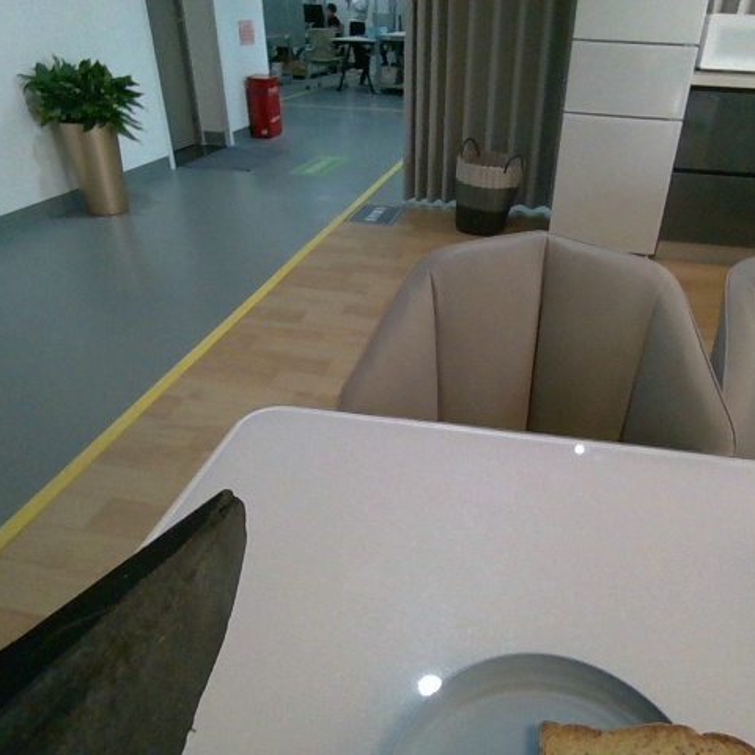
### Teleop check: in the wrist view, should I jog up or down to line up with the plate @ (491,707), and how far? No need to be exact. Spell it out.
Down thirteen inches.

### At what distance from the camera does the plate @ (491,707) appear? No need to be exact. Spell it out.
Seventeen inches.

